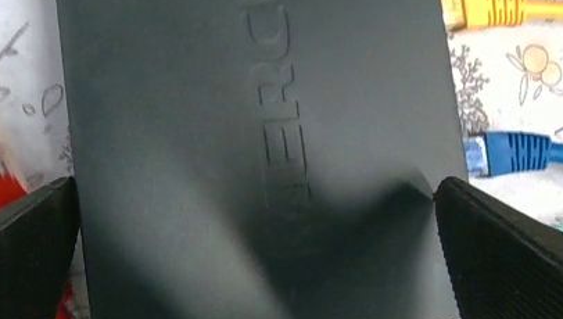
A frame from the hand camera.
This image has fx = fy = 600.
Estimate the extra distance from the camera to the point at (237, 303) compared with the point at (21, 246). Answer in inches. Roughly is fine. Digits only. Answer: 1
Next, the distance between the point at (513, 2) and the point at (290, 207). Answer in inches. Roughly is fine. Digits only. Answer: 4
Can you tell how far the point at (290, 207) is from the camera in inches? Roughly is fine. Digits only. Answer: 6
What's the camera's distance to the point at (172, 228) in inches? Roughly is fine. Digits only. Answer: 6
